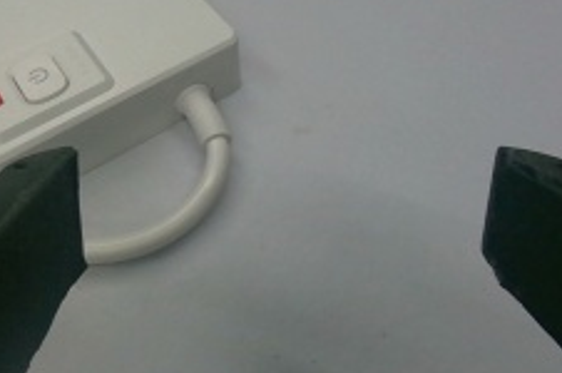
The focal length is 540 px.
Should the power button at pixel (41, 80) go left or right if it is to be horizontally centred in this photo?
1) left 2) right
2
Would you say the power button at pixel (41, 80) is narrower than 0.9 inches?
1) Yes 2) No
1
